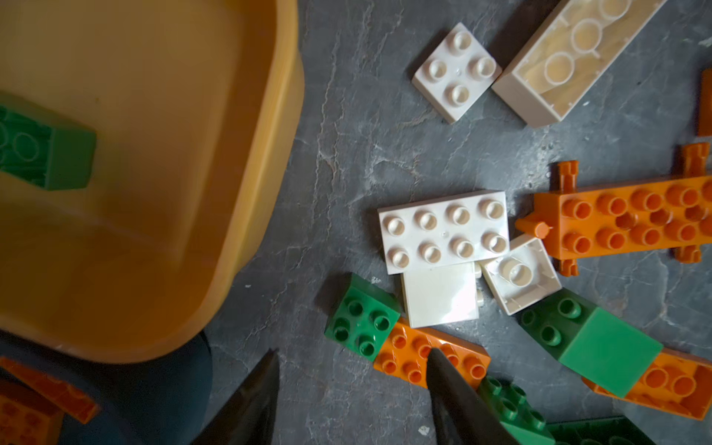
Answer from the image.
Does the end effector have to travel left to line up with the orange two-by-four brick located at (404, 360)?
No

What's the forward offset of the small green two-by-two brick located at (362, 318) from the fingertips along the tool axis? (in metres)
About 0.035 metres, forward only.

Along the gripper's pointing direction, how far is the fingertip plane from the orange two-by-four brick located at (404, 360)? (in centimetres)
About 3.6 centimetres along the axis.

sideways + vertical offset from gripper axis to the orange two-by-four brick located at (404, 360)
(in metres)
Move the gripper 0.031 metres to the right and 0.049 metres down.

